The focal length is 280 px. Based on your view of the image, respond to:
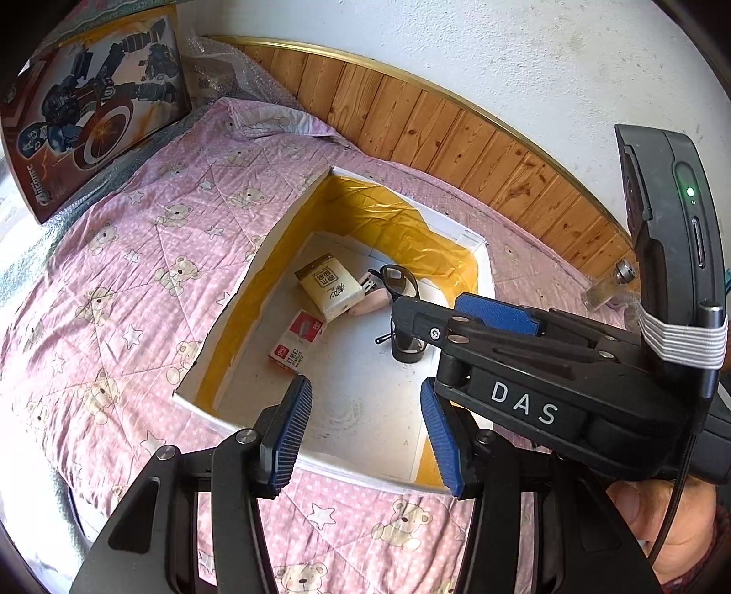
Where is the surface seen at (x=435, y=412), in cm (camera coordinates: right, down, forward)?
(2.6, 3.8, 9.6)

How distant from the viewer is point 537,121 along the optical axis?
43.0 centimetres

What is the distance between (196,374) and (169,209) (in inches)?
13.06

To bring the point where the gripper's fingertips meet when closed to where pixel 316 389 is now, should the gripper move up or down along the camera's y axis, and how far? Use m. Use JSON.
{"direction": "down", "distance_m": 0.051}

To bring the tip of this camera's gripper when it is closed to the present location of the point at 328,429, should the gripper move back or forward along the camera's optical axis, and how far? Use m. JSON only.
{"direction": "forward", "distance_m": 0.140}

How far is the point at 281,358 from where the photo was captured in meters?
0.28

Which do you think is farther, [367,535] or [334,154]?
[334,154]

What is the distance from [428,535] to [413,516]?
0.100 feet

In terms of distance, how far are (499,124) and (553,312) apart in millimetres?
556

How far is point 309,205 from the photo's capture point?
0.31 metres

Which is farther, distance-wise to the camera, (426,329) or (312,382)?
(312,382)

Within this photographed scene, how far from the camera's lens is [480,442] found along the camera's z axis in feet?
0.24

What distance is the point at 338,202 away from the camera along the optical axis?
352 millimetres

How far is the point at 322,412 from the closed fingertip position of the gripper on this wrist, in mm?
171

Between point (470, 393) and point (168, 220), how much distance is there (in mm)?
449

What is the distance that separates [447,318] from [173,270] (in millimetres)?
343

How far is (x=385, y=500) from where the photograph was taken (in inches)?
9.69

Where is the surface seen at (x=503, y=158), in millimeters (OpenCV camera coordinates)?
(319, -351, 526)

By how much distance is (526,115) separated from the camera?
0.43m

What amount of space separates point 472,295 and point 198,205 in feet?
1.37

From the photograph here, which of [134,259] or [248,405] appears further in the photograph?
[134,259]

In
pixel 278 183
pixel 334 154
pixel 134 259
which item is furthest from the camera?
pixel 334 154

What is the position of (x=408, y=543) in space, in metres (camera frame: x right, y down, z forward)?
(0.046, 0.250, 0.221)

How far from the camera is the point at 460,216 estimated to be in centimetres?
58.1

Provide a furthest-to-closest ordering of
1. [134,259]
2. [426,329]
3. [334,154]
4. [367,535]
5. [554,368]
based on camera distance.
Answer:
[334,154] > [134,259] > [367,535] > [426,329] > [554,368]

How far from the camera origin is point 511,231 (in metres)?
0.65

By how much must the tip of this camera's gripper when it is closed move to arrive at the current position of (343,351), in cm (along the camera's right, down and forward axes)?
(-2.6, 1.3, 19.3)
